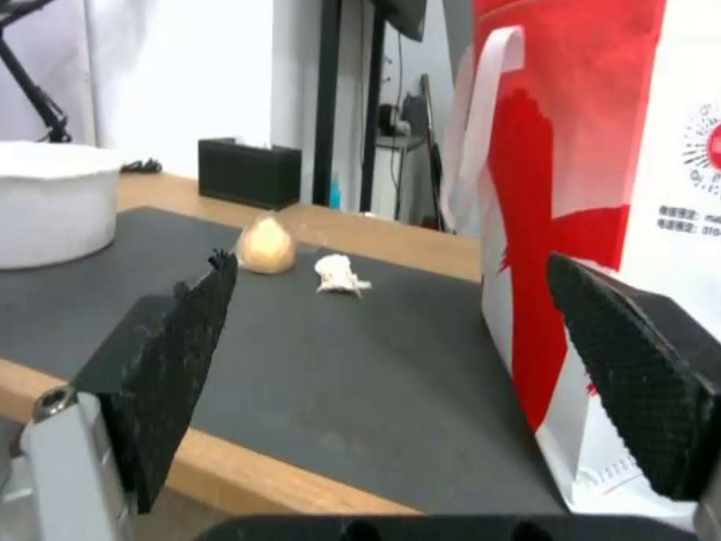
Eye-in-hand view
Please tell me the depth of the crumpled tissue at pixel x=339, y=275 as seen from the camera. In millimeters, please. Approximately 547 mm.
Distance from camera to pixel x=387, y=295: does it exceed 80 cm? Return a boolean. False
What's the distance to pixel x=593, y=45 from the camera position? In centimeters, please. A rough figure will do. Maybe 23 cm.
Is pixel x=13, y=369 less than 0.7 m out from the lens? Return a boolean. True
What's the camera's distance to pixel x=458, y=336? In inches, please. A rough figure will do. 19 in from the camera.
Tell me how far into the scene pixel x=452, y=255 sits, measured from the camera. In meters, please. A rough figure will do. I'd estimate 0.72 m.
